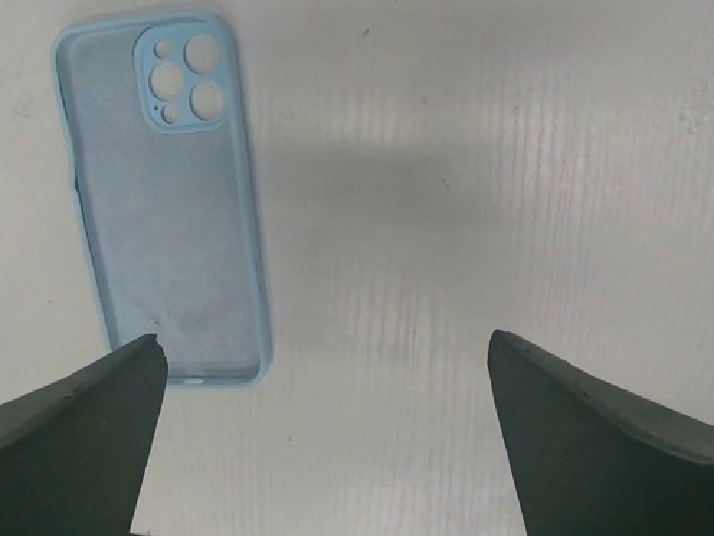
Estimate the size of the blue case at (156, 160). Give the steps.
Physical span ≈ 16.8 cm
Endpoints: (140, 20), (183, 383)
Span in pixels = √((183 − 140)² + (383 − 20)²) = 366 px
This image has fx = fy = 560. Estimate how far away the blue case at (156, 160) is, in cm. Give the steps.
Depth = focal length × physical span ÷ span in pixels = 560 × 16.8 ÷ 366 = 25.7 cm
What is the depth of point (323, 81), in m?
0.231
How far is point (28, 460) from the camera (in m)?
0.083
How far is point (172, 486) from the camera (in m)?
0.299
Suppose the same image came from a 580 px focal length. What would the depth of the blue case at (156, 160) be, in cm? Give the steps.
Depth = focal length × physical span ÷ span in pixels = 580 × 16.8 ÷ 366 = 26.6 cm
